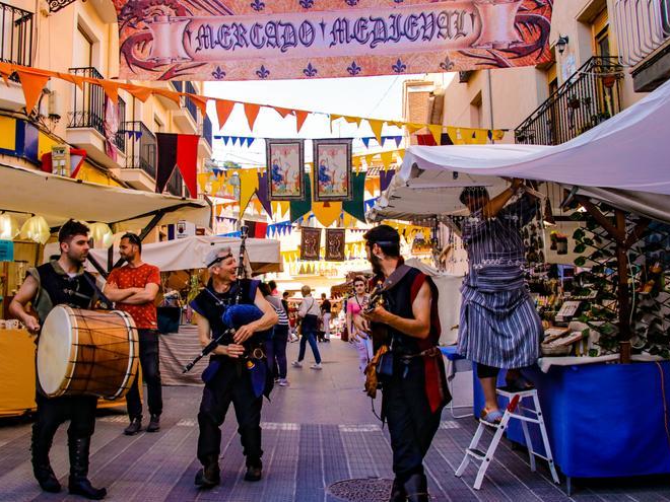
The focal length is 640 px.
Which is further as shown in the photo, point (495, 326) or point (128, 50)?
point (128, 50)

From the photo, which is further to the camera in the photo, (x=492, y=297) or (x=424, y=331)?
(x=492, y=297)

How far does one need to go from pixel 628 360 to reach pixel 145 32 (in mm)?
7430

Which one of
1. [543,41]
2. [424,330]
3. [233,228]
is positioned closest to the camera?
[424,330]

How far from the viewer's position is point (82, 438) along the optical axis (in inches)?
160

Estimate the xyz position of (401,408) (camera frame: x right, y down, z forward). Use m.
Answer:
(0.39, 0.92, 3.74)

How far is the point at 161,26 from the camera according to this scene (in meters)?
8.80

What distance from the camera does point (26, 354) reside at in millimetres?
6342

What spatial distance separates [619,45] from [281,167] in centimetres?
622

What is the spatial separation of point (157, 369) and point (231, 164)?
20.1 meters

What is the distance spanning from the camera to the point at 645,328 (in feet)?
15.2

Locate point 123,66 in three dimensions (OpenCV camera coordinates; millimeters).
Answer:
(-2955, -2579, 8804)

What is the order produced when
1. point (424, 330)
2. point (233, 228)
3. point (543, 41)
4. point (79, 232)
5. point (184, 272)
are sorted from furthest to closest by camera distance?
point (233, 228)
point (184, 272)
point (543, 41)
point (79, 232)
point (424, 330)

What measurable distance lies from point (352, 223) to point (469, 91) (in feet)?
25.7

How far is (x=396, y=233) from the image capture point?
396 centimetres

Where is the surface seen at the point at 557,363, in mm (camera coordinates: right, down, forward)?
(1466, 742, 4242)

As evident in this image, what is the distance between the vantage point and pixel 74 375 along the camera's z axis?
12.6ft

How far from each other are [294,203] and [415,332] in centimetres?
1006

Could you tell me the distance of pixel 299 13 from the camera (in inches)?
343

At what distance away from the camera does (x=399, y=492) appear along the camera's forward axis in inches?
149

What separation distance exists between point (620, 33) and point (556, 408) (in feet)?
20.2

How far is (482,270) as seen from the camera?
15.6 feet

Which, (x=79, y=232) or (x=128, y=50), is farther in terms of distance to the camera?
(x=128, y=50)
